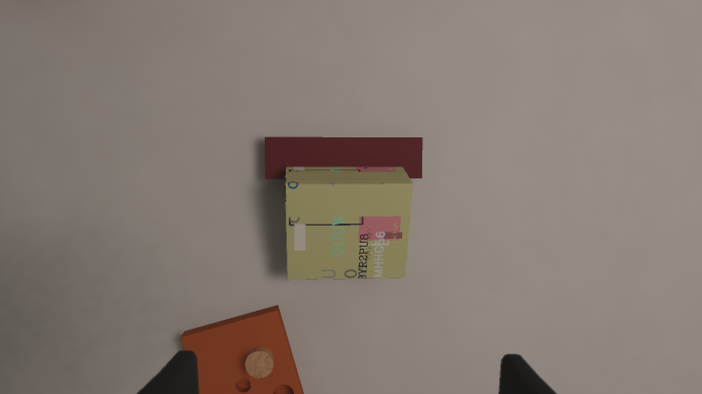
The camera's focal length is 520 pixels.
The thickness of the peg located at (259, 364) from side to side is 0.024 m.
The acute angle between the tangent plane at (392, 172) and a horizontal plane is 72°.
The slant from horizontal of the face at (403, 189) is 17°.
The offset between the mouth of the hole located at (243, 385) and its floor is 0.009 m.
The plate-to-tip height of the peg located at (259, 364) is 0.012 m.
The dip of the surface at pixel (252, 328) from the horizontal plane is 0°.
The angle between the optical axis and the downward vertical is 6°.
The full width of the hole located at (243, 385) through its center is 0.014 m.
